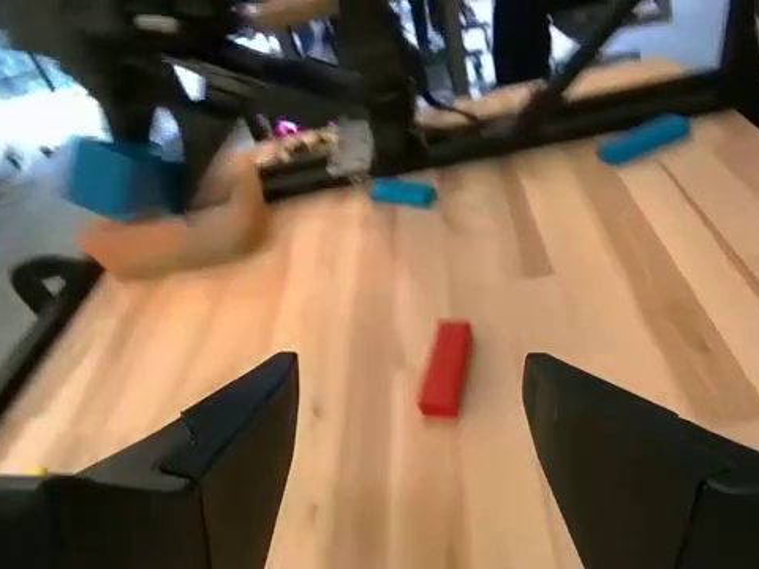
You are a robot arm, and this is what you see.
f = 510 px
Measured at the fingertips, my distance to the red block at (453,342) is 0.264 m.
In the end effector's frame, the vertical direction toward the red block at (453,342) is down.
